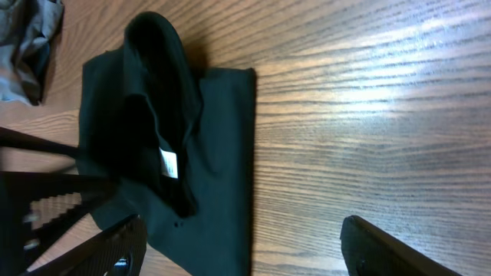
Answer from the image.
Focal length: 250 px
Q: Give me the fingertip distance to the black fabric at pixel (185,99).
A: 154 millimeters
Q: how far is the white tag at pixel (169,156) in front of gripper along the direction its pointing
A: 134 millimeters
Q: can u tell if the white tag at pixel (169,156) is left or right of gripper
A: left
